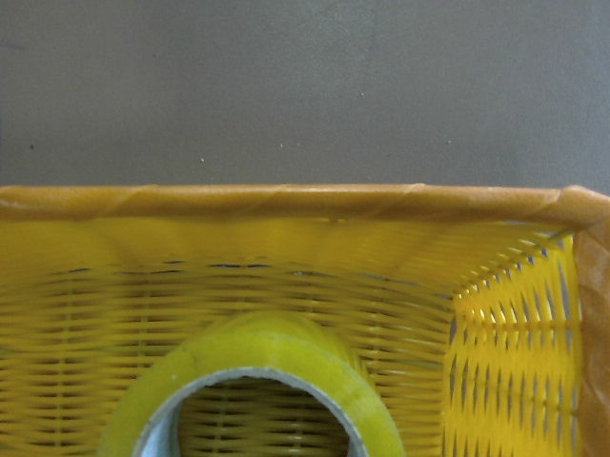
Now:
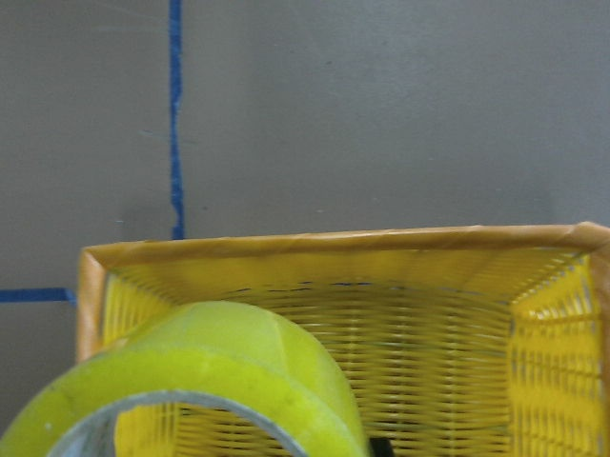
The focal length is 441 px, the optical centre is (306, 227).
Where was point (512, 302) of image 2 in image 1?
[456, 296]
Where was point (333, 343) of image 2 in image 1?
hidden
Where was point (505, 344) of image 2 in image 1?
[442, 353]
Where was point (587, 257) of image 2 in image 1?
[570, 239]
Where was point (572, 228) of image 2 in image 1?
[557, 194]
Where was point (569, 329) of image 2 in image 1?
[533, 340]
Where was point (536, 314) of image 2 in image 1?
[487, 315]
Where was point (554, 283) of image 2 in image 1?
[516, 274]
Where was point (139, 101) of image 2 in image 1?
out of view
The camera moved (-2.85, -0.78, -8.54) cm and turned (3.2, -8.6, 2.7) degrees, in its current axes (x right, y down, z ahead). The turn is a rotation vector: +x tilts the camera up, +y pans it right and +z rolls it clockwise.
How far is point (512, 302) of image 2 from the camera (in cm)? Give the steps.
Match in image 1: (456, 296)
Lens distortion: small
Corrected for the turn = (456, 296) rotated by (-3.2, 8.6, -2.7) degrees = (541, 318)
Disparity in x = 541 - 512 = 29 px
Pixels from centre = 541 - 306 = 235 px
Depth = (focal length × move right - pixels from centre × move ahead) / disparity = (441 × (-2.85) - 235 × (-8.54)) / 29 = (-1256.85 - (-2006.9)) / 29 = 750.05 / 29 = 25.9 cm
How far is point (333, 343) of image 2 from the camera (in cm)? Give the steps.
Match in image 1: hidden, so can't triangulate
Estimated depth ≈ 28.4 cm
